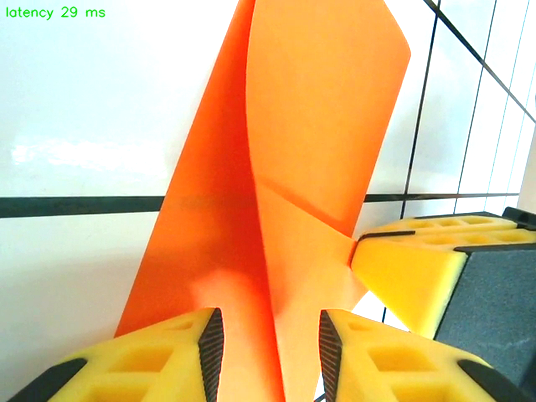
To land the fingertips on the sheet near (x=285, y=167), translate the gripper 0.5 centimeters right, 3.3 centimeters up and 3.8 centimeters forward.
